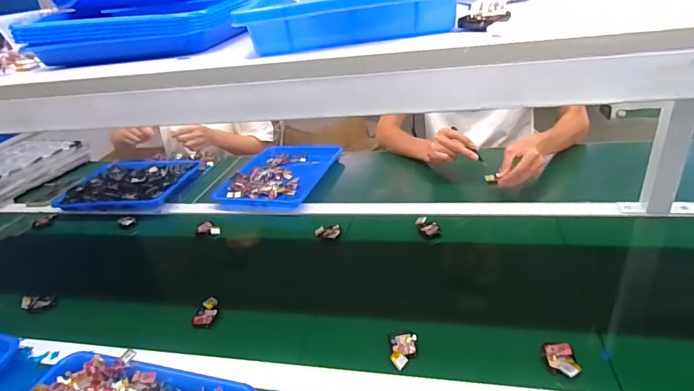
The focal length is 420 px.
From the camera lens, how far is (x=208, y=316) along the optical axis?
0.68m

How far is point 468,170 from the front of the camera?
1.03 meters

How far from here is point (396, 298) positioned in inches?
34.36

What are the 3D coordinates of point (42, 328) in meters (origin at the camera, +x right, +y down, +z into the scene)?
(-0.538, 0.234, 0.749)

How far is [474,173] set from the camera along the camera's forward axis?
40.37 inches

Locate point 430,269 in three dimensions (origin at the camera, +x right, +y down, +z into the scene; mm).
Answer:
(243, 214, 1230)

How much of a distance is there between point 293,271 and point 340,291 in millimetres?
690

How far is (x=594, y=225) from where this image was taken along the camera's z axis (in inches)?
33.31

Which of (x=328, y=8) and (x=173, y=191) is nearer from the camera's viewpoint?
(x=328, y=8)

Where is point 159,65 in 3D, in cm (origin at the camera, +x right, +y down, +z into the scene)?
(-20.0, -13.8, 45.3)

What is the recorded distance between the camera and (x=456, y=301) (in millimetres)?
1215

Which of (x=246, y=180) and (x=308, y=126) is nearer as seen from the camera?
(x=246, y=180)

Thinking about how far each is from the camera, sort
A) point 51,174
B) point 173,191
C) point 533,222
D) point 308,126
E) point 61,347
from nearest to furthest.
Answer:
point 61,347 < point 533,222 < point 173,191 < point 51,174 < point 308,126

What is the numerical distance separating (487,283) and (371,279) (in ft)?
1.64

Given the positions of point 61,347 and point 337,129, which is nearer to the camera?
point 61,347

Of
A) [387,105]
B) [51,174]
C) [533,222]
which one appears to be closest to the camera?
[387,105]

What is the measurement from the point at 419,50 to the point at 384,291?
591mm

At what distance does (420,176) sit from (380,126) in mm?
206

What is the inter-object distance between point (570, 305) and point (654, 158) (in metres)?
0.53

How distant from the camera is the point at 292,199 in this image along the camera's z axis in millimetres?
971

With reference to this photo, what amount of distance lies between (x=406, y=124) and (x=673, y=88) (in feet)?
3.34

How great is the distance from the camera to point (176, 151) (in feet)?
4.27

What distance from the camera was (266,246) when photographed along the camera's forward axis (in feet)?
5.02
